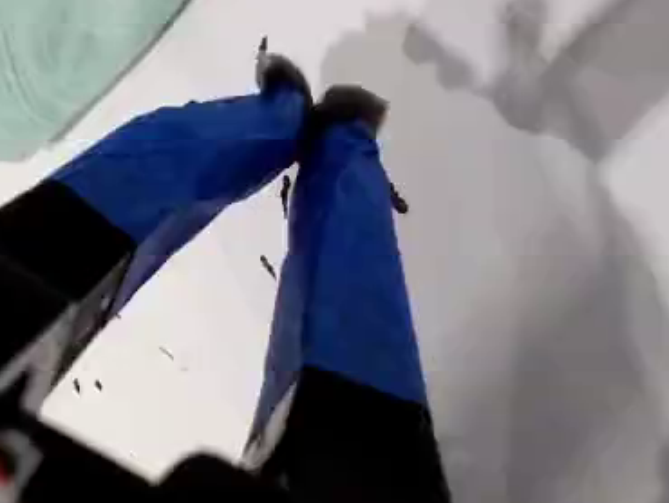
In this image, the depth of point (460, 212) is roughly 18.7 centimetres.
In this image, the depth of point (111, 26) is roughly 21.9 centimetres.
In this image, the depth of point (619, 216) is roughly 17.0 centimetres.
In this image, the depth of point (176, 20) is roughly 21.2 centimetres.
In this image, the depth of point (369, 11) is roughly 18.4 centimetres.
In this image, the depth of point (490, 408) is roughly 19.6 centimetres.
